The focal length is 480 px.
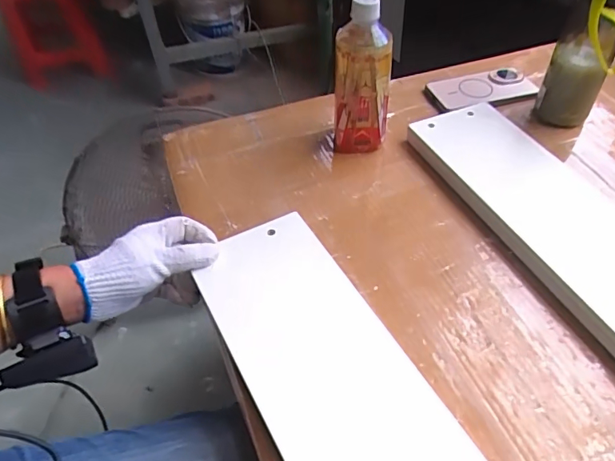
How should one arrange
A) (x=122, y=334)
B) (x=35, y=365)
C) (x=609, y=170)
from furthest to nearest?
(x=122, y=334) → (x=609, y=170) → (x=35, y=365)

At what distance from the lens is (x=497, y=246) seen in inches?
20.07

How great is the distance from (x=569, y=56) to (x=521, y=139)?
129 millimetres

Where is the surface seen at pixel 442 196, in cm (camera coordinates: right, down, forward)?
(16.5, -4.1, 56.8)

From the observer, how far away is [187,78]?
8.032 ft

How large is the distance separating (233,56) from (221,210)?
1886 mm

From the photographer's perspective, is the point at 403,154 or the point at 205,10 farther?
the point at 205,10

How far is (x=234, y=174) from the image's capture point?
1.954 ft

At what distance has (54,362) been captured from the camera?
44.4 centimetres

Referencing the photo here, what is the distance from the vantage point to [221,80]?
2374mm

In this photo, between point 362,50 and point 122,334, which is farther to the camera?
point 122,334

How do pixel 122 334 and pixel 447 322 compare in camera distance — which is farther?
pixel 122 334

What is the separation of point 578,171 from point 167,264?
20.08 inches

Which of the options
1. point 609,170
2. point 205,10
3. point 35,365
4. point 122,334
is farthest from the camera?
point 205,10

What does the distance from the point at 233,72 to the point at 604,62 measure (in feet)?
6.328

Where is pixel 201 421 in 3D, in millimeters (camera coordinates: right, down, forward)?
(-102, 184, 470)

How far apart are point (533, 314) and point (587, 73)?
35.8 cm

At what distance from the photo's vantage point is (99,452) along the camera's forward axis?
0.443 meters

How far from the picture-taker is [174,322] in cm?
144.5

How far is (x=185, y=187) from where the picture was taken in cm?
61.2

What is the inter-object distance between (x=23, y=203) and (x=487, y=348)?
6.766ft

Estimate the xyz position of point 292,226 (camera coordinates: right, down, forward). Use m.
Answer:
(-0.016, -0.004, 0.530)

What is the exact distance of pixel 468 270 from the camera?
0.492m
